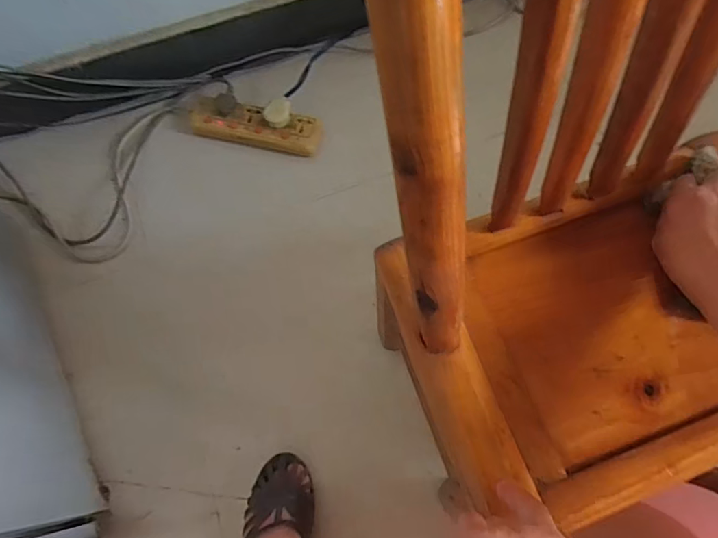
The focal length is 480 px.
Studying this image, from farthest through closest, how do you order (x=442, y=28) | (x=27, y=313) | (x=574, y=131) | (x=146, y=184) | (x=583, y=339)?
(x=146, y=184)
(x=27, y=313)
(x=583, y=339)
(x=574, y=131)
(x=442, y=28)

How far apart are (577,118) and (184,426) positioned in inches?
23.76

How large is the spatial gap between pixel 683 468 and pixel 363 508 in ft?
1.367

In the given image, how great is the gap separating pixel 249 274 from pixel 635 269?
1.827 feet

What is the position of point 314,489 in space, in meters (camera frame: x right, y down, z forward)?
(-0.057, 0.289, 0.632)

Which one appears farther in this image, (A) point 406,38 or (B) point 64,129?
(B) point 64,129

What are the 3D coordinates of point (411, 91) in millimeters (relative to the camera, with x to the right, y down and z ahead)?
(25, -83, 220)

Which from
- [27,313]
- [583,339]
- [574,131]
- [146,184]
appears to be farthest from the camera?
[146,184]

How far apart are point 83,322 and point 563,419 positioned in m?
0.660

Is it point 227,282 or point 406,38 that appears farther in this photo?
point 227,282

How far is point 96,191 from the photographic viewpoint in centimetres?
81.5

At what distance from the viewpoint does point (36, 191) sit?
828mm

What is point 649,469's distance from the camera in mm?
341

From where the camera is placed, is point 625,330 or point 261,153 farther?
point 261,153

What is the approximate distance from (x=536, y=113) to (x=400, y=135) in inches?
4.71

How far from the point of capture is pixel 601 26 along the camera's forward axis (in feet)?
0.912

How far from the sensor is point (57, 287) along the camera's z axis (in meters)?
0.723

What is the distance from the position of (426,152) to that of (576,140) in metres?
0.168

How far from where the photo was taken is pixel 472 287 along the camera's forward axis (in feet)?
1.342

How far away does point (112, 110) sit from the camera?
86.6 cm

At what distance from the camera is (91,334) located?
0.718 meters

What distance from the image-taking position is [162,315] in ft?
2.434

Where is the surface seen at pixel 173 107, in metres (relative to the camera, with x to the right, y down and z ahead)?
(-0.327, -0.289, 0.874)
